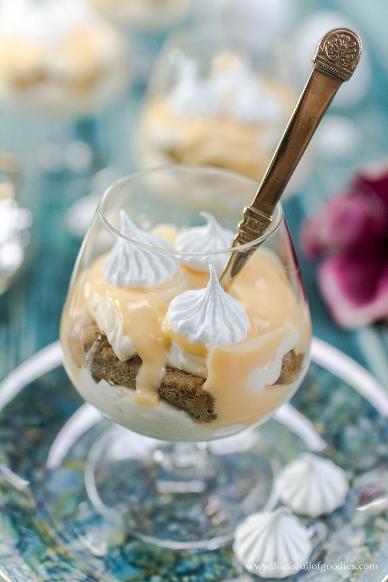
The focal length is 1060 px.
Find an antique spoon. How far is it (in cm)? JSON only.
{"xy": [297, 137], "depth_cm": 32.6}
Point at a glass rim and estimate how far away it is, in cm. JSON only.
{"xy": [174, 251], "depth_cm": 33.1}
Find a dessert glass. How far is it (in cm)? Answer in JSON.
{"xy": [174, 378], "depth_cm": 33.1}
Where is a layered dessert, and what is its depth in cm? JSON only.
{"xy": [183, 333], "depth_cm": 33.0}
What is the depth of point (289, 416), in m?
0.43
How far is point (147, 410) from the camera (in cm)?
34.0
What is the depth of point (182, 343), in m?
0.33
